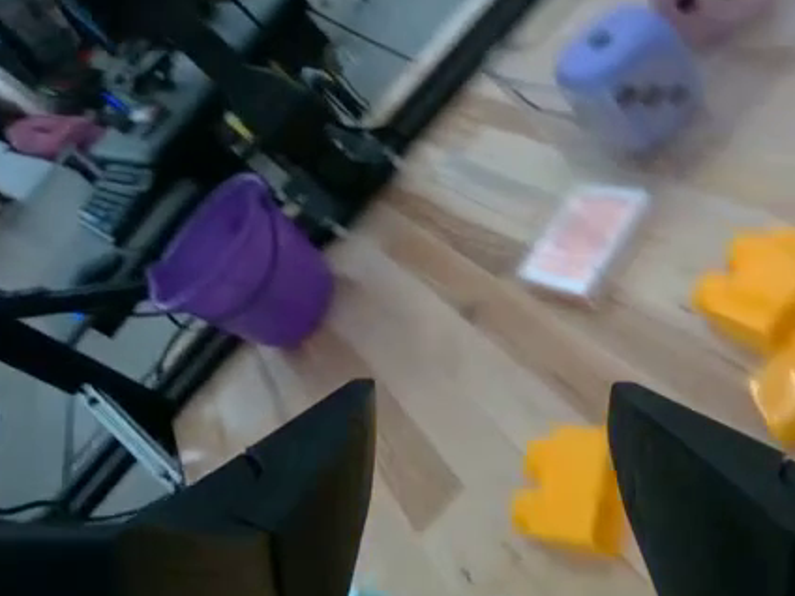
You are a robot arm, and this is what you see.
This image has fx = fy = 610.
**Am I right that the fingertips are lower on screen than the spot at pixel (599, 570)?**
Nope.

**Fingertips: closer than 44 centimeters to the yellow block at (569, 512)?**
Yep.

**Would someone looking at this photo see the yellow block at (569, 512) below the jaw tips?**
Yep.

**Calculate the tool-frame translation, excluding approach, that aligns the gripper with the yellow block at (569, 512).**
Right: 5.9 centimeters, down: 16.4 centimeters.

